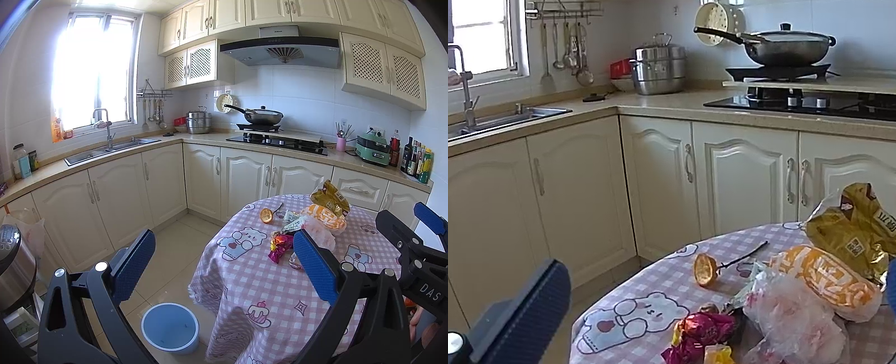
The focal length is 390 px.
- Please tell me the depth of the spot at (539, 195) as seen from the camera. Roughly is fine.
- Around 1.4 m
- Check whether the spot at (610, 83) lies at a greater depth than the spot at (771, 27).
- Yes
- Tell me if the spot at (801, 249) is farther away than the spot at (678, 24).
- No
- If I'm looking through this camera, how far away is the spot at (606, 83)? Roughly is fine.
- Around 2.1 m
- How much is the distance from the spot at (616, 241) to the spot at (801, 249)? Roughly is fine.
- Around 1.4 m
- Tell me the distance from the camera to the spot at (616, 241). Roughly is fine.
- Around 1.7 m
